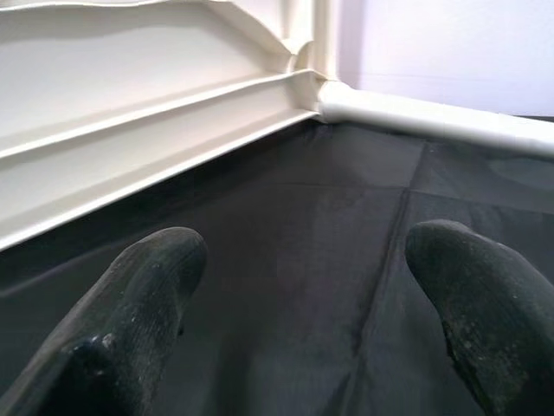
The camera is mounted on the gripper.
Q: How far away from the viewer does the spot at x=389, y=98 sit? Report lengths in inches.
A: The depth is 16.8 in.
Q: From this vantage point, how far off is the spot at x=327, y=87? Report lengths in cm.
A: The depth is 44.7 cm.
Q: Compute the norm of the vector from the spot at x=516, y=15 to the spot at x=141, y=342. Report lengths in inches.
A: approx 22.0 in
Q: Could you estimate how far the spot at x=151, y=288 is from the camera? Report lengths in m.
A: It's about 0.069 m away.
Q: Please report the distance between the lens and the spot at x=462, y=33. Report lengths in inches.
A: It's 18.5 in away.
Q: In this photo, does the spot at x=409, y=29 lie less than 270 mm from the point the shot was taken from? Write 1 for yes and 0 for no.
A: 0
